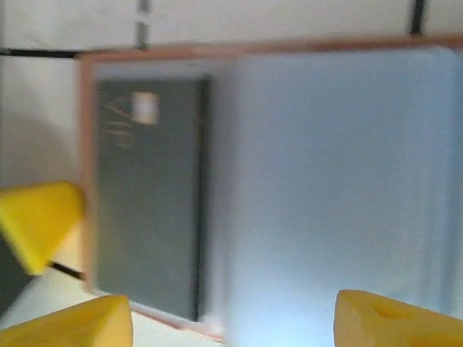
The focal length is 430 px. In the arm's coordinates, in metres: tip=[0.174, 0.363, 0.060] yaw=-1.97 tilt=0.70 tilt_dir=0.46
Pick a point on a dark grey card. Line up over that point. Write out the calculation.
Dark grey card: pixel (151, 187)
Going straight down, the gripper lands at: (306, 269)
Error right in the picture ≈ -0.059 m
Error up in the picture ≈ 0.023 m
Picture right, in the arm's axes = (cos(yaw), sin(yaw)) = (cos(-1.97), sin(-1.97)) = (-0.389, -0.921)
Picture up, in the arm's axes = (-sin(yaw), cos(yaw)) = (0.921, -0.389)
Move = error right · picture right + error up · picture up = -0.059 · (-0.389, -0.921) + 0.023 · (0.921, -0.389) = (0.044, 0.045) m
Target = tip + move = (0.174, 0.363) + (0.044, 0.045) = (0.218, 0.408) m
Distance to move = √(0.044² + 0.045²) = 0.063 m
Lined up already (within 0.02 m)? 0.063 ≥ 0.02, so no
